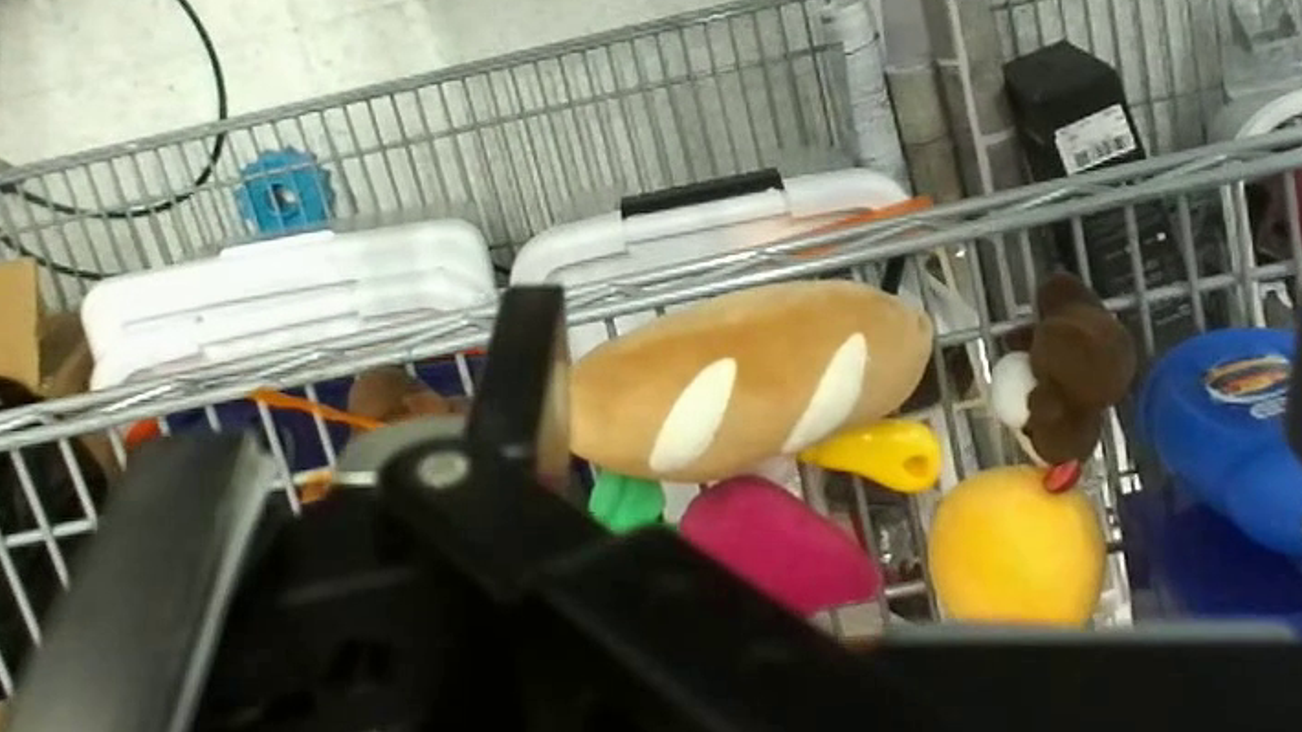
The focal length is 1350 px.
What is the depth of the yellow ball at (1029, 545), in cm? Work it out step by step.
True size ≈ 6.4 cm
Edges: (928, 541), (1106, 549)
Apparent size = √((1106 − 928)² + (549 − 541)²) = 178 px
Distance from the camera = focal length × true size ÷ apparent size = 1350 × 6.4 ÷ 178 = 48.5 cm
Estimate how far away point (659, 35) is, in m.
1.124
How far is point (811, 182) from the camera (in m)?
0.947
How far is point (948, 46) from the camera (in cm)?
104.3
